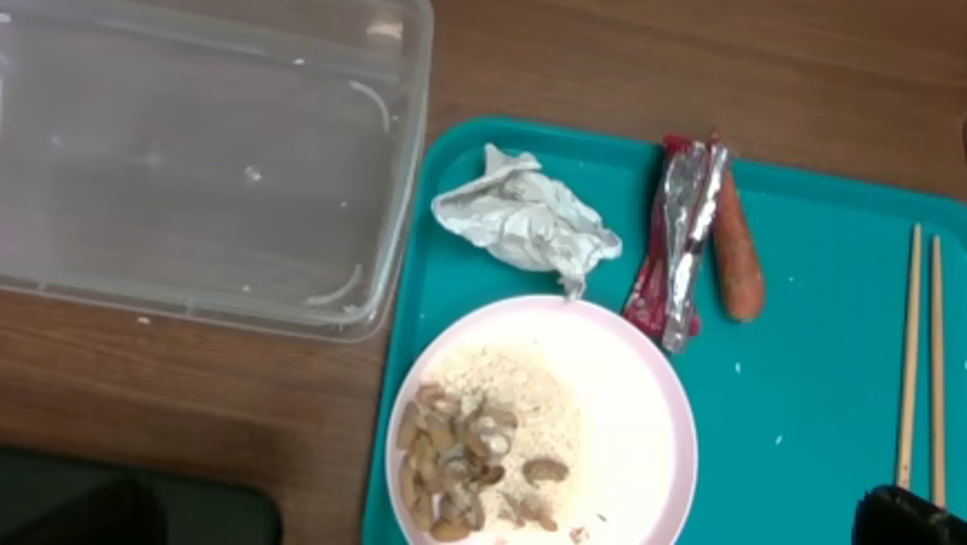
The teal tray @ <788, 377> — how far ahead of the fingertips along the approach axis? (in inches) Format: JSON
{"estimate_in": 12.7}
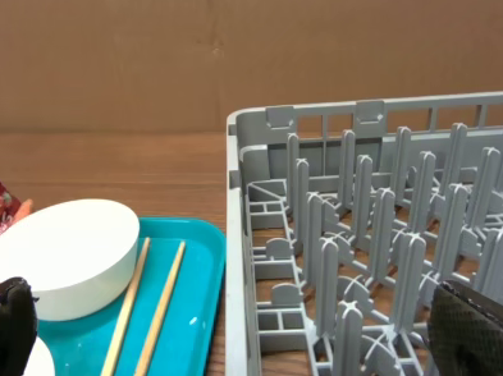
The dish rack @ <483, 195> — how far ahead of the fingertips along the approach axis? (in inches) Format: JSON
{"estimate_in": 9.7}
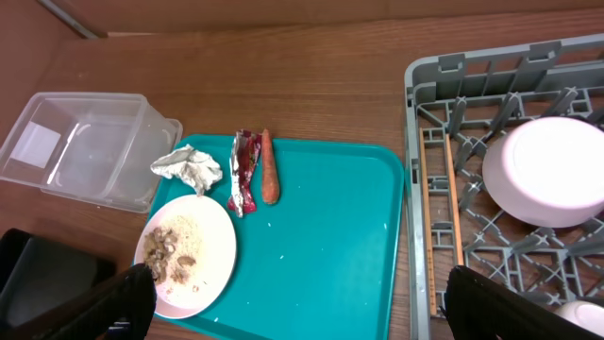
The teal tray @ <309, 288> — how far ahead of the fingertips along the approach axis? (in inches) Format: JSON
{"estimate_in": 9.5}
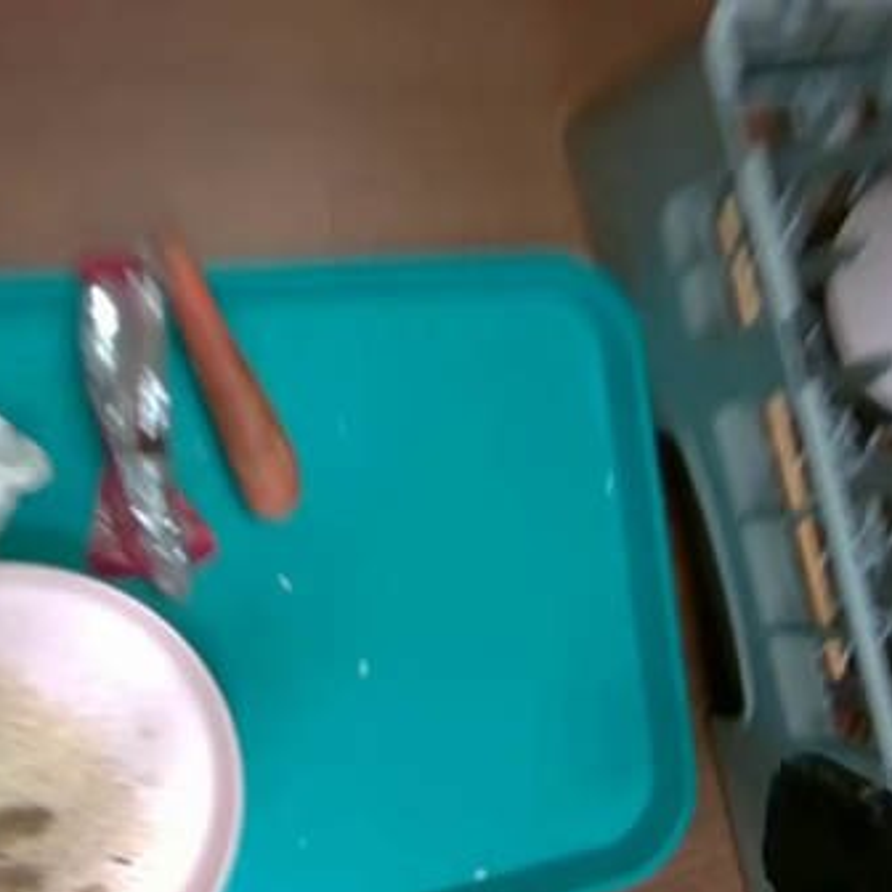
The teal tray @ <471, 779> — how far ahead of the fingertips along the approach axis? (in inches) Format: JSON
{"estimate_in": 9.0}
